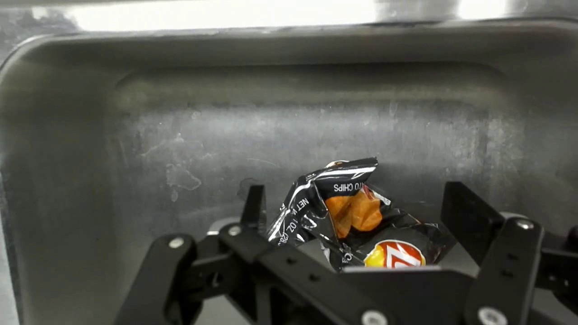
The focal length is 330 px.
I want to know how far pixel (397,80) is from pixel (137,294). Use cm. Approximately 24.3 cm.
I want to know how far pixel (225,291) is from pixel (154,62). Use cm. Approximately 20.2 cm.
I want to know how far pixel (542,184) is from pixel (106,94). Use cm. Approximately 35.0 cm.
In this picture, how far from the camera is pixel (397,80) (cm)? I'd estimate 26.7 cm.
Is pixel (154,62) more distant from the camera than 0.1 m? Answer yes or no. yes
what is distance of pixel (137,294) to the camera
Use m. The camera is 0.084 m from pixel (137,294).
